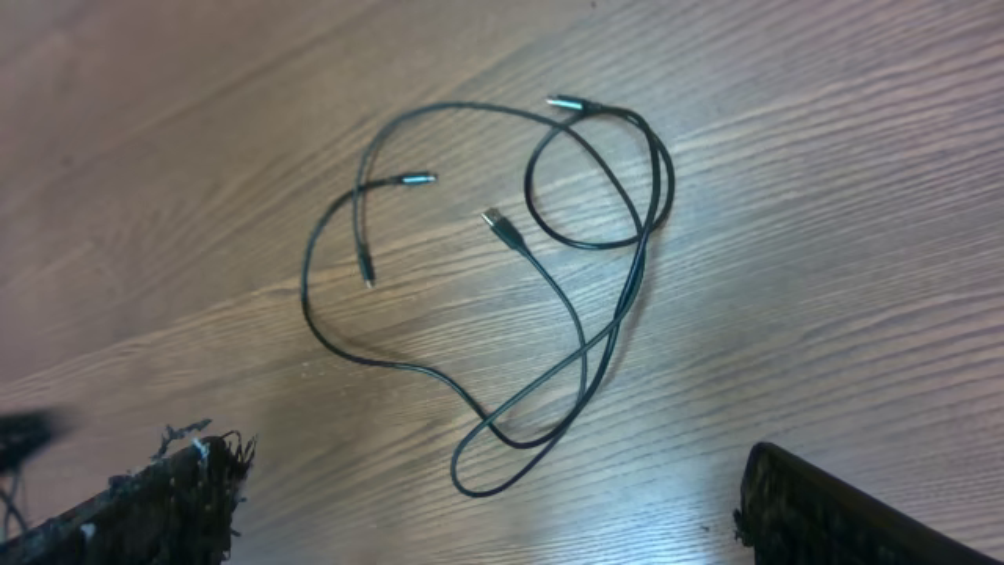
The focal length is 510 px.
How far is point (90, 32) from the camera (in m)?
0.568
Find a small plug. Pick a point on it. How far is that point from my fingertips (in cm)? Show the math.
Where the fingertips would meet: at (496, 467), depth ≈ 9.5 cm
Small plug: at (496, 220), depth ≈ 42.3 cm
Ahead = object depth - fingertip depth = 42.3 - 9.5 = 32.8 cm
Right of the fingertips ≈ -0.1 cm
Down from the fingertips ≈ -8.4 cm
Straight-line distance = sqrt(ahead^2 + right^2 + down^2) = sqrt(32.8^2 + (-0.1)^2 + (-8.4)^2) = 33.9 cm
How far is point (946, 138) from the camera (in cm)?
34.1
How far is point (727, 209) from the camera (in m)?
0.381
